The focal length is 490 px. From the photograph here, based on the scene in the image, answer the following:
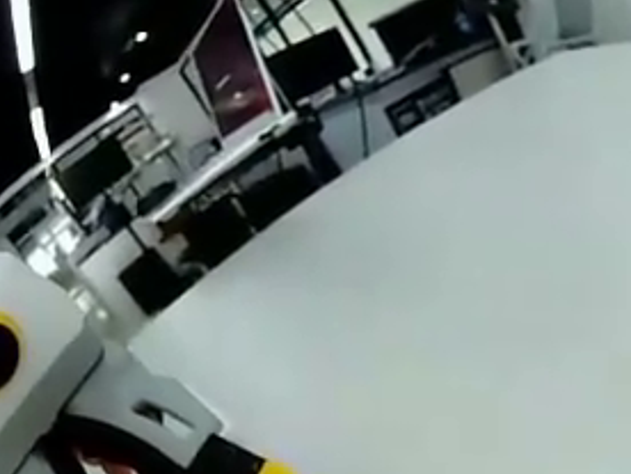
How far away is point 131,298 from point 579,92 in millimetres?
3555

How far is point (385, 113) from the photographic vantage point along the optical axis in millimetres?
2080

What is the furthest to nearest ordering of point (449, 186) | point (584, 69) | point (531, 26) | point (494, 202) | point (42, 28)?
point (42, 28)
point (531, 26)
point (584, 69)
point (449, 186)
point (494, 202)

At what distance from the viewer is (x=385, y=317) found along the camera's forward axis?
29.1 cm

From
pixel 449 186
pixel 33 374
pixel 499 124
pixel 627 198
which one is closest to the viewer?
pixel 33 374

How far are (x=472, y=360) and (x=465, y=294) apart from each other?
0.201 ft

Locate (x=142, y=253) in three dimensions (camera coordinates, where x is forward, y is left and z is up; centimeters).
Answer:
(361.2, 133.6, -6.6)

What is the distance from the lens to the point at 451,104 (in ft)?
7.16

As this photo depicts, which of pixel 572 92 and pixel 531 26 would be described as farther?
pixel 531 26

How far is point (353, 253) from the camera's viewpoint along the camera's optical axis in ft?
1.36

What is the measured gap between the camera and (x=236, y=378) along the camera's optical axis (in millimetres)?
323

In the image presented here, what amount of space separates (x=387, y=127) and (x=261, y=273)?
171.9cm

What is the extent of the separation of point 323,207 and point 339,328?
31.8 cm

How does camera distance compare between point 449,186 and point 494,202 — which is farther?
point 449,186

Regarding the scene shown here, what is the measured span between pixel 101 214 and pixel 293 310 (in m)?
3.64

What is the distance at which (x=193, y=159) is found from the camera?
5.17 meters

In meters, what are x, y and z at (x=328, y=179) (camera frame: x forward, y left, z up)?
(0.893, -0.022, 0.107)

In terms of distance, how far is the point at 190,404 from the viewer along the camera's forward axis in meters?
0.15

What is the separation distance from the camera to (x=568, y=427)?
15.1 centimetres

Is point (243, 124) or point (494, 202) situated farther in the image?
point (243, 124)

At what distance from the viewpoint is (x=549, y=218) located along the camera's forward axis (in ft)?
0.98

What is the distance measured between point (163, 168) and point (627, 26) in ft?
12.64

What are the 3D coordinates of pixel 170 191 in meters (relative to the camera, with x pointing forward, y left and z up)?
(0.916, 0.280, 0.100)
